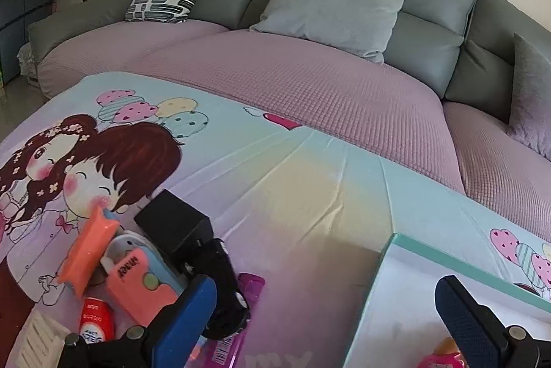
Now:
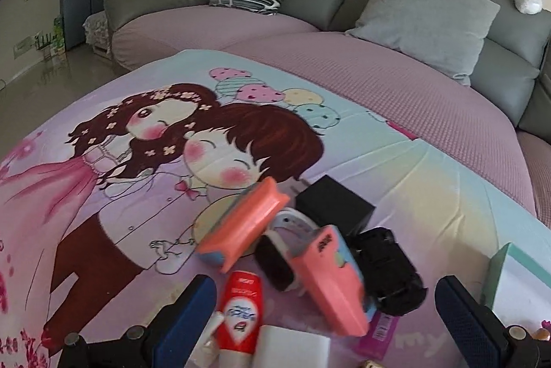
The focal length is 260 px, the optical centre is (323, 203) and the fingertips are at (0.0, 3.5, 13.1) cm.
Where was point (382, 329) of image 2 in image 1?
[221, 352]
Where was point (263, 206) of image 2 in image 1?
[90, 236]
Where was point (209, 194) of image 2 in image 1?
[79, 225]
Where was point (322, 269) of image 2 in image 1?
[127, 294]
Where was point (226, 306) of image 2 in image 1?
[81, 331]
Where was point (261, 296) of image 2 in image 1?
[111, 320]
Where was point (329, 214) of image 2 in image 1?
[158, 232]
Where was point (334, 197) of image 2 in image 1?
[166, 213]
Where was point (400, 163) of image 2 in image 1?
[266, 158]
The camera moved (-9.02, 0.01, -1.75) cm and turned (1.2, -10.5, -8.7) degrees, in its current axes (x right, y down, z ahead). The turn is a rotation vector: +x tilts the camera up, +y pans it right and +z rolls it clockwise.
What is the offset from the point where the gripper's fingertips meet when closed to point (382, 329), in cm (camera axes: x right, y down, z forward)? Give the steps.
Match in image 1: (221, 352)
Lens distortion: too large to triangulate
Depth ≈ 15.8 cm
Right of the camera ≈ 3.9 cm
Down from the camera ≈ 8.5 cm
Offset = (right, down, depth) − fingertips = (3.9, 8.5, 15.8) − (0.0, 3.5, 13.1) = (3.9, 5.0, 2.7) cm
Is that point where the fingertips would close? no
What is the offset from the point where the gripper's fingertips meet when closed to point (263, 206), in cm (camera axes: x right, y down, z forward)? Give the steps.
Match in image 1: (90, 236)
Lens distortion: too large to triangulate
Depth ≈ 16.2 cm
Right of the camera = (x − centre x) × depth / focal length = (263 − 323) × 16.2 / 260 = -3.7 cm
Down from the camera = (y − centre y) × depth / focal length = (206 − 203) × 16.2 / 260 = 0.2 cm
Offset = (right, down, depth) − fingertips = (-3.7, 0.2, 16.2) − (0.0, 3.5, 13.1) = (-3.7, -3.3, 3.1) cm
Is that point where the fingertips would close? no
